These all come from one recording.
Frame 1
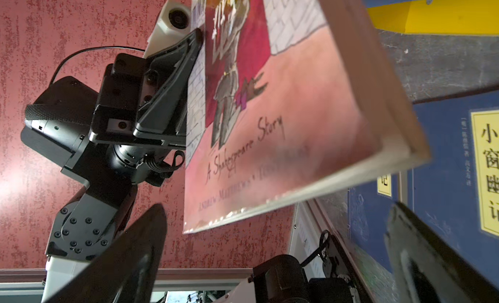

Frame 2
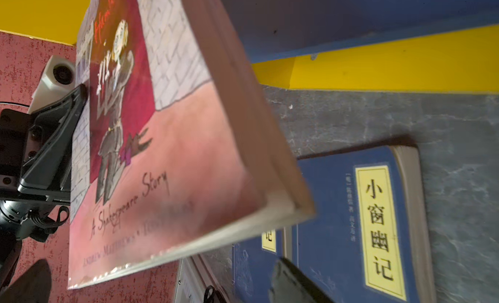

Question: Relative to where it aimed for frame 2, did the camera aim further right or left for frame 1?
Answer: left

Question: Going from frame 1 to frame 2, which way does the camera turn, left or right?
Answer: right

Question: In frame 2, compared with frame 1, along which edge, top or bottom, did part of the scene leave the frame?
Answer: bottom

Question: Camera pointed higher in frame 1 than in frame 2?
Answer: no

